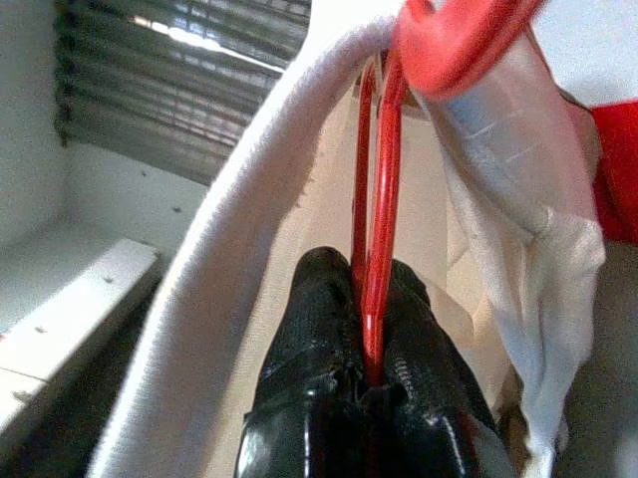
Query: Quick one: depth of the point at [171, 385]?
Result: Looks like 3 inches.
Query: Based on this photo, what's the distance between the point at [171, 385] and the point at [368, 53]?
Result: Somewhere around 3 inches.
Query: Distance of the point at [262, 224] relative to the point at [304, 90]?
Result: The distance is about 1 inch.
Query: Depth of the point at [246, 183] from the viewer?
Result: It's 3 inches away.
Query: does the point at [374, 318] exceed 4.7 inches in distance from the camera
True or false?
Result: false
